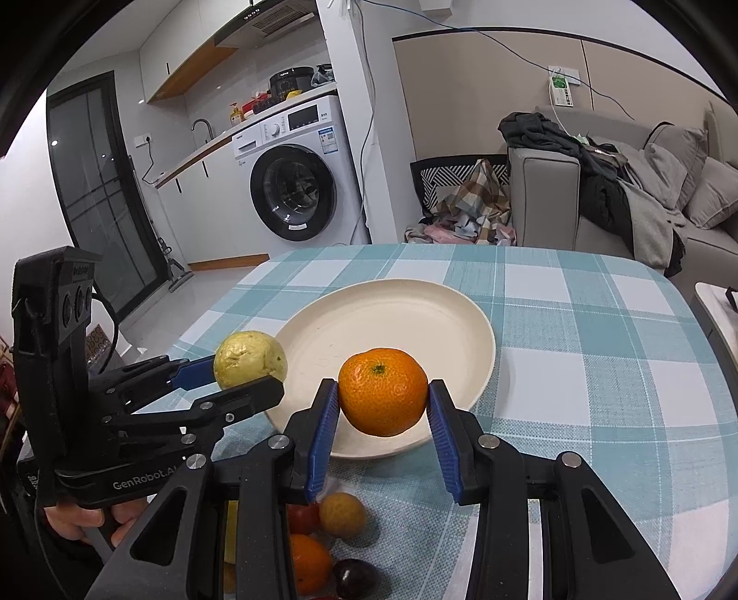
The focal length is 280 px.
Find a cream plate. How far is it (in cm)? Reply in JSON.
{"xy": [426, 319], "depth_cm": 27.0}
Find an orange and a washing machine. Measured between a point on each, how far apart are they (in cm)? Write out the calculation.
Orange: at (383, 386), depth ≈ 11.1 cm
Washing machine: at (277, 186), depth ≈ 129.4 cm
Offset in the image plane ≈ 90.6 cm
Depth offset = 129.4 - 11.1 = 118.3 cm
Distance = √(offset in the image plane² + depth offset²) = √(90.6² + 118.3²) = 149.0 cm
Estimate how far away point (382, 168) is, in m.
1.082
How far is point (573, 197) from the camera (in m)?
0.651
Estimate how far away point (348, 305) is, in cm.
30.4
